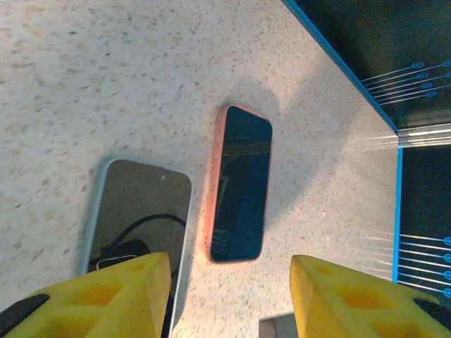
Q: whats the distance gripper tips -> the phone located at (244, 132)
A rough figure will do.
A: Approximately 0.19 metres.
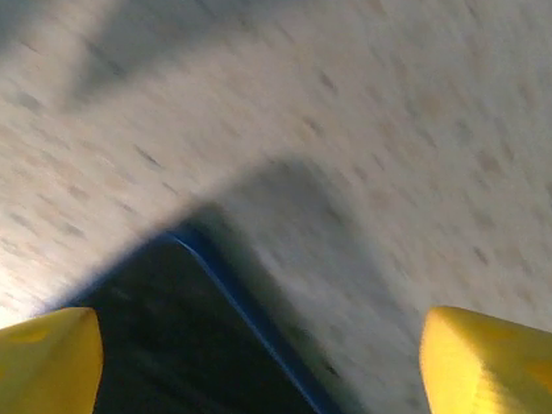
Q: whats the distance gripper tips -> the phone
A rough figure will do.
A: Approximately 0.06 metres.
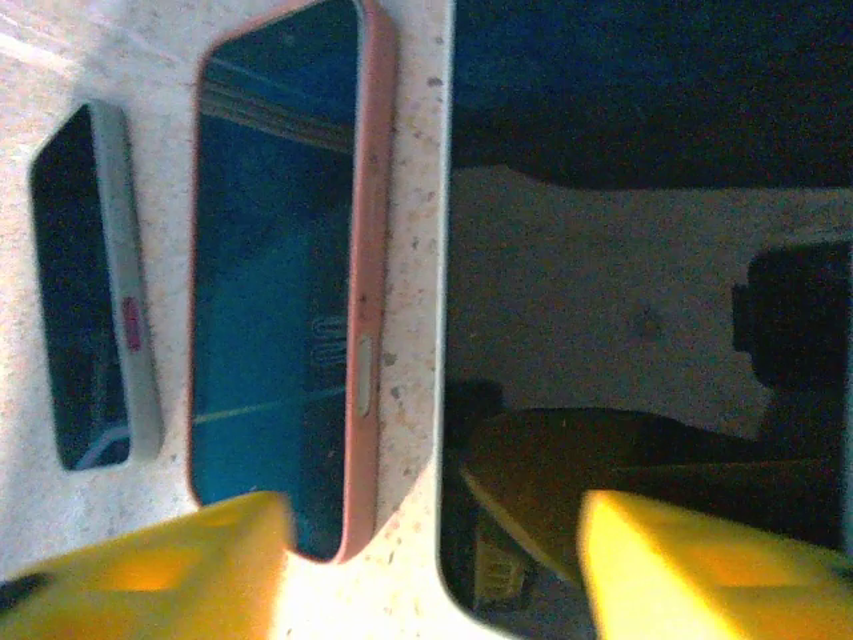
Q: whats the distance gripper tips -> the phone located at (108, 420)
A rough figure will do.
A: Approximately 0.16 metres.
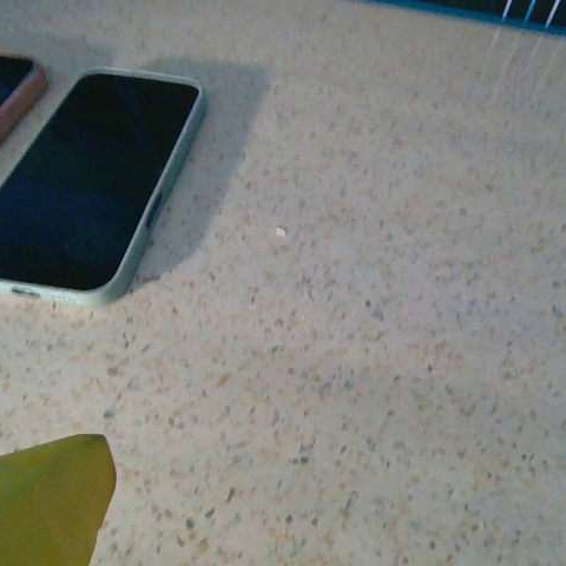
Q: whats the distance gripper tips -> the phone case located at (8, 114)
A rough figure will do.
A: Approximately 0.26 metres.
